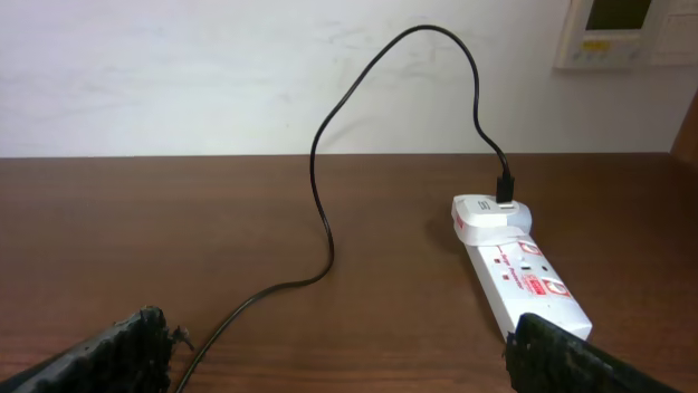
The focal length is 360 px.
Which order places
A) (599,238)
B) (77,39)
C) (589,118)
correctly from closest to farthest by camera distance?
(599,238) < (77,39) < (589,118)

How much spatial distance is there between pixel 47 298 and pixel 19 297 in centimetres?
2.8

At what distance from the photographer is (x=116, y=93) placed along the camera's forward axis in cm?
56.9

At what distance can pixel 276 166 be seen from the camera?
58.1 cm

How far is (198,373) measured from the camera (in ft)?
0.876

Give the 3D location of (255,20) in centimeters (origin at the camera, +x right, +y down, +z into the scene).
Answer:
(-13.7, -25.7, 52.4)

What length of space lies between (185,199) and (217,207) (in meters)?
0.054

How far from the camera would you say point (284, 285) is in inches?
13.69

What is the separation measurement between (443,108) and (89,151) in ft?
1.997

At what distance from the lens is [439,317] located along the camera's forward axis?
0.314 m

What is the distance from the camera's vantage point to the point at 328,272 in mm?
364

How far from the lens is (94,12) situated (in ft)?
1.686

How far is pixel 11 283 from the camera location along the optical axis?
1.147ft

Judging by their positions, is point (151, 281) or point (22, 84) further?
point (22, 84)

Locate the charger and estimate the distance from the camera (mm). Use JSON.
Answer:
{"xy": [493, 220], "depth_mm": 348}

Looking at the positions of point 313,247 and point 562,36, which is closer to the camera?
point 313,247

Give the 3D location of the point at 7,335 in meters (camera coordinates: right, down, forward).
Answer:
(-0.286, 0.116, 0.297)

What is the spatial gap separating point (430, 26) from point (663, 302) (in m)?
0.427
